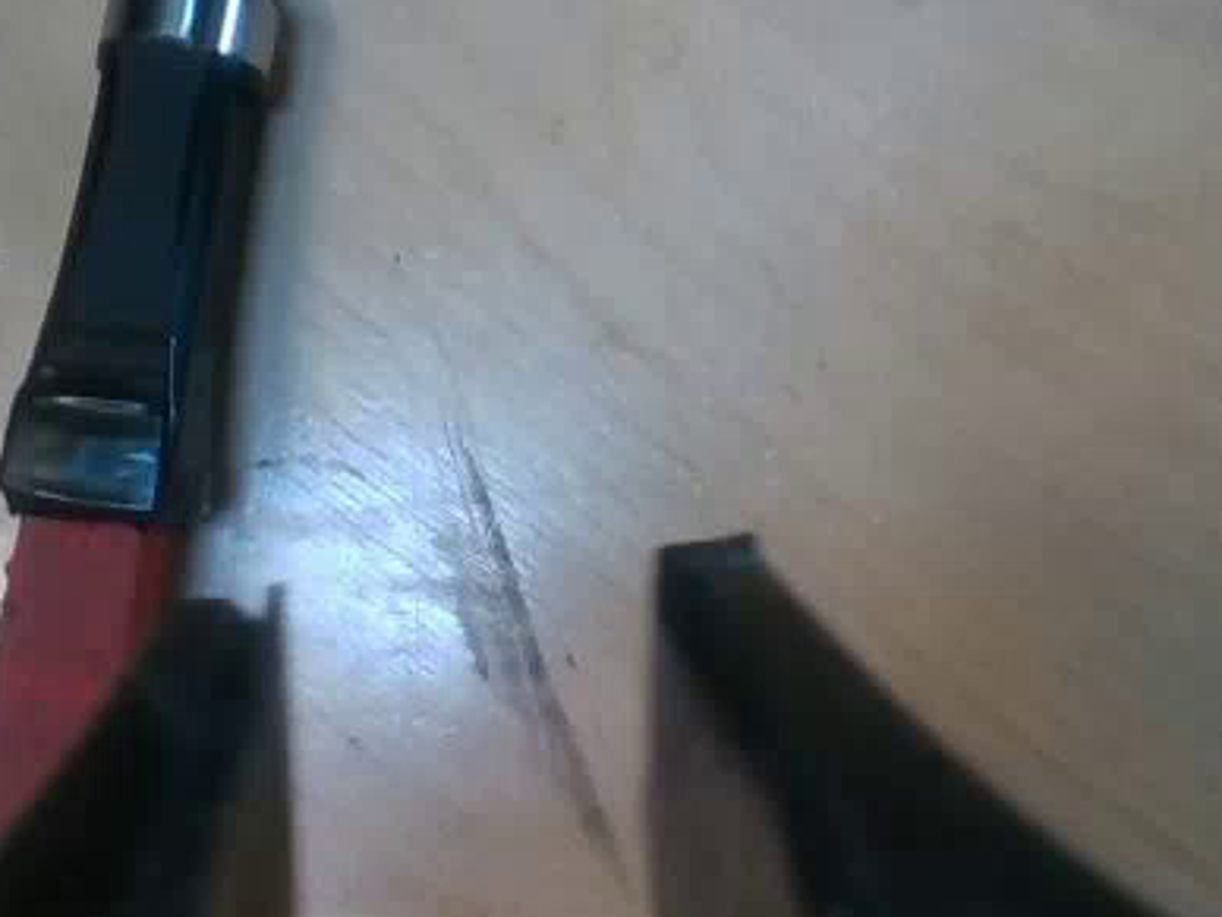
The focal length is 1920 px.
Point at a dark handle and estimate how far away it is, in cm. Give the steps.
Pixel: (118, 411)
Endpoints: (96, 514), (195, 51)
Span in pixels = √((195 - 96)² + (514 - 51)²) = 473 px
Actual span ≈ 6.9 cm
Distance = focal length × actual span / span in pixels = 1920 × 6.9 / 473 = 28.0 cm
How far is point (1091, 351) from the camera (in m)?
0.29
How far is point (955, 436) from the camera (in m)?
0.29
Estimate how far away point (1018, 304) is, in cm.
28.8
